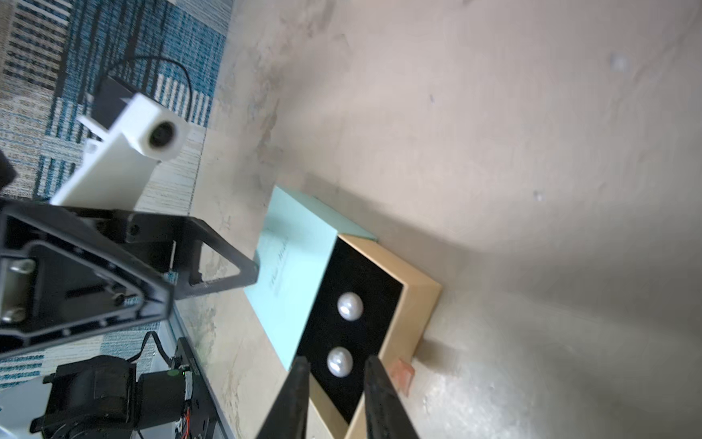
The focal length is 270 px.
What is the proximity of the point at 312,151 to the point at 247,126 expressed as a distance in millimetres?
193

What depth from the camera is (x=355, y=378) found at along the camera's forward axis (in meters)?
0.142

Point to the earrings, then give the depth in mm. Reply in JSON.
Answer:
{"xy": [349, 306], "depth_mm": 144}

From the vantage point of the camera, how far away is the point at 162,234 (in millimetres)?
212

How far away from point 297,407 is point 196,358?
429mm

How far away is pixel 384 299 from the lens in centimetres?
13.7

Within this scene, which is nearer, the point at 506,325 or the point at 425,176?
the point at 506,325

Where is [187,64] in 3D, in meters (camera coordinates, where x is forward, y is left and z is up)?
(0.595, 0.373, 0.329)

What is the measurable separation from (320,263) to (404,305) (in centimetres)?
6.3

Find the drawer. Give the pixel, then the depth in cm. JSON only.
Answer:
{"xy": [414, 312], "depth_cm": 13.2}

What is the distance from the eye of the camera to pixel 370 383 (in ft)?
0.273

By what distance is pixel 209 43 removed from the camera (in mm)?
618

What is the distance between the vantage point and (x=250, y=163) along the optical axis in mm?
365

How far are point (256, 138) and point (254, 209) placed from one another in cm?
9.6

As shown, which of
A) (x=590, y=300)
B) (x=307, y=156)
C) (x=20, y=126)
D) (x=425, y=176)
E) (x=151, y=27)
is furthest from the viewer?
(x=151, y=27)

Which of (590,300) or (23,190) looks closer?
(590,300)

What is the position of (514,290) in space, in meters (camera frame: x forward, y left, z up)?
(0.122, -0.071, -0.029)

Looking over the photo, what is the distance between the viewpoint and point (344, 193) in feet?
0.698

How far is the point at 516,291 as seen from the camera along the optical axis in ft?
0.398
